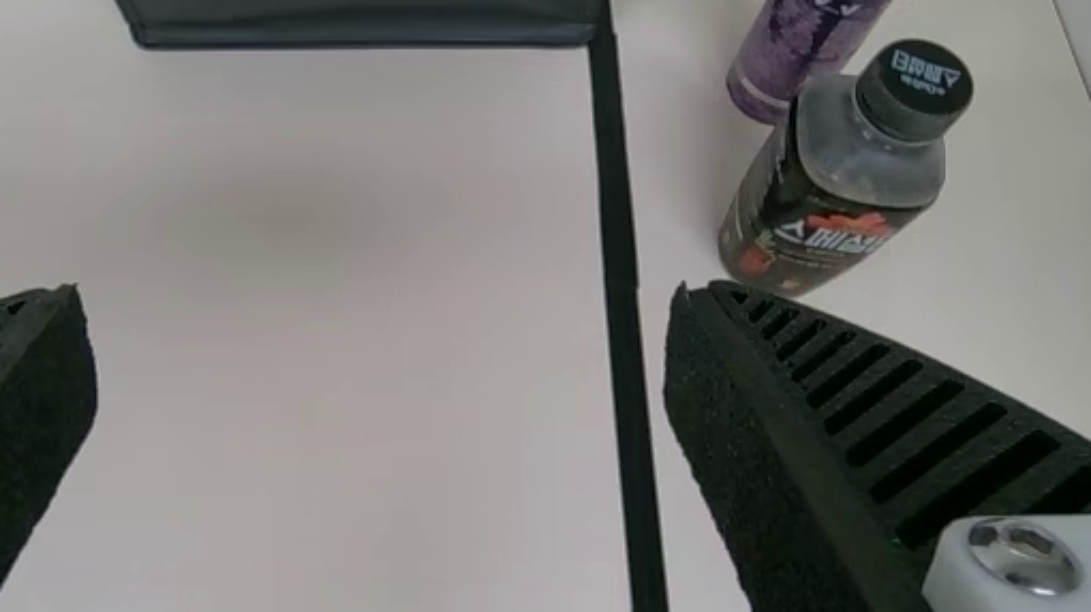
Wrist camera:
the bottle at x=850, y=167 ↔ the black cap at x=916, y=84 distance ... 0.04m
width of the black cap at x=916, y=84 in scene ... 0.04m
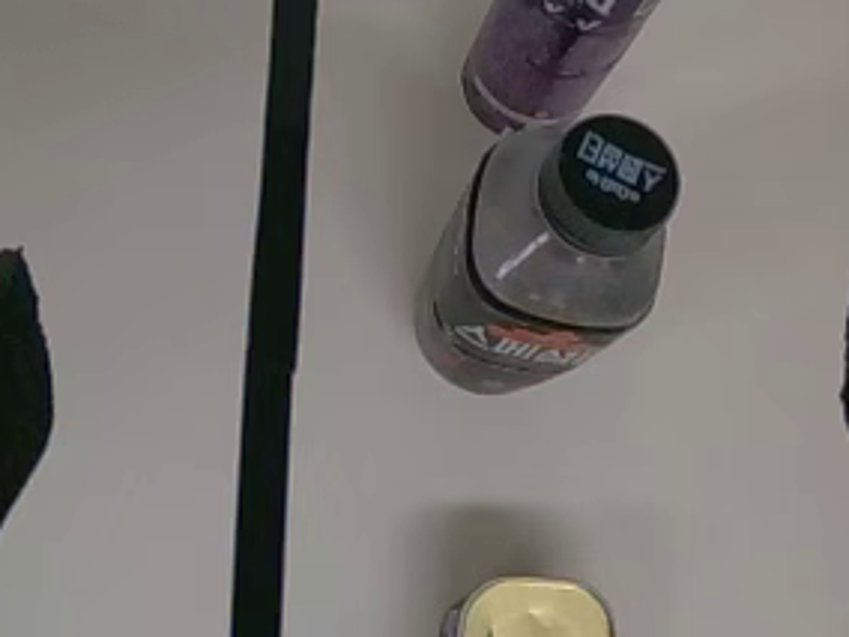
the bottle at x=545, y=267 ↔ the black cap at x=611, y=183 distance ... 0.04m
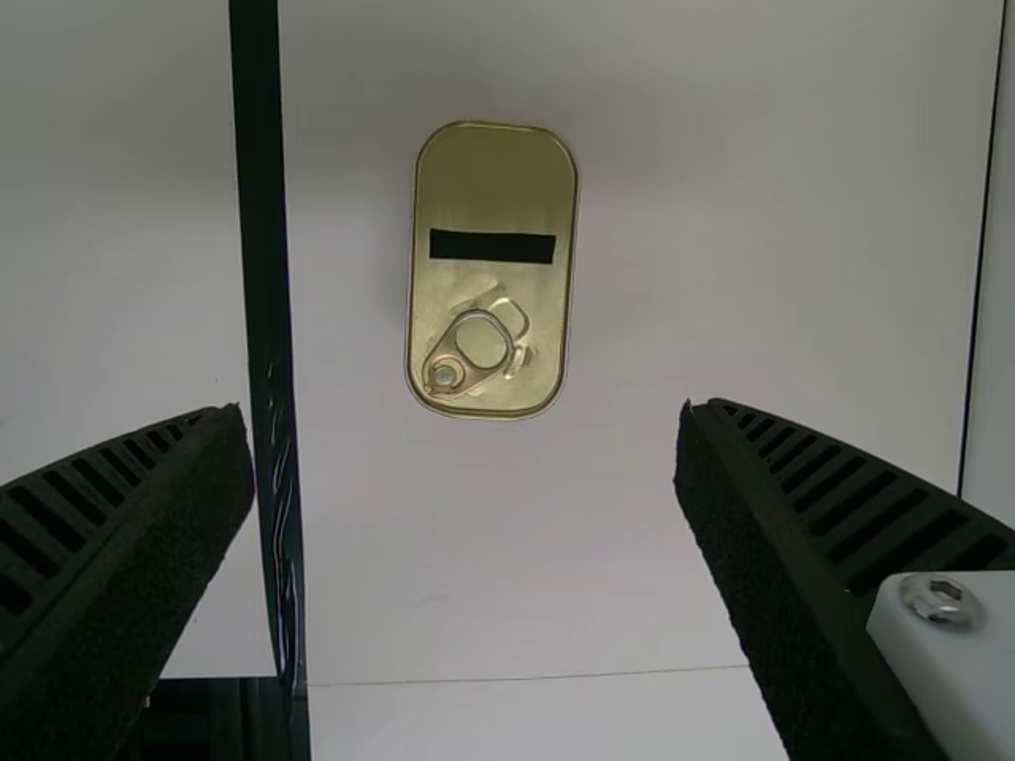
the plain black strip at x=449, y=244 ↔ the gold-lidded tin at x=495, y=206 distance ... 0.02m
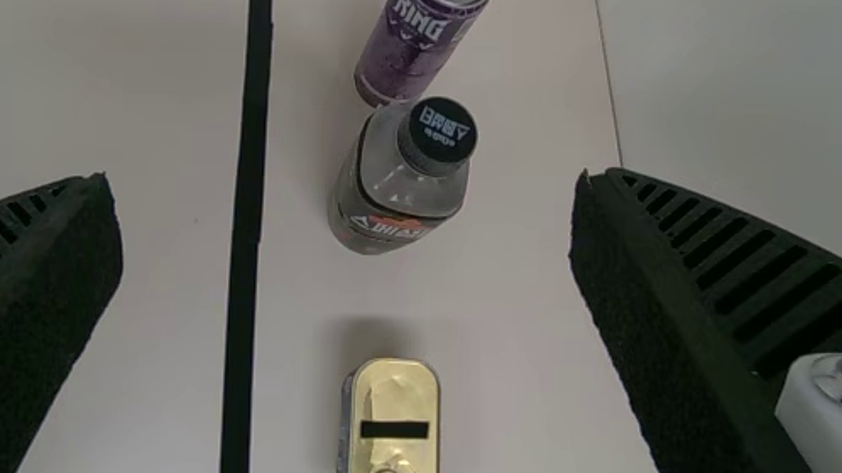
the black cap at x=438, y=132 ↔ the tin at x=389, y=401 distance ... 0.18m
